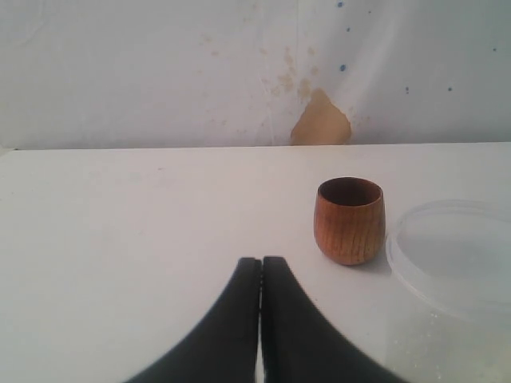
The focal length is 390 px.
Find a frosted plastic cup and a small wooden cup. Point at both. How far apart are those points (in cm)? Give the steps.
Frosted plastic cup: at (455, 255), depth ≈ 41.6 cm
Small wooden cup: at (349, 219), depth ≈ 38.1 cm
Gap in the image plane ≈ 12.6 cm
Depth gap = 41.6 − 38.1 = 3.5 cm
Total distance = √(gap in the image plane² + depth gap²) = √(12.6² + 3.5²) = 13.1 cm
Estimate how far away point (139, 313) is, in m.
0.380
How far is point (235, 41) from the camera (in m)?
0.621
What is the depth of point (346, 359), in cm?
6.8
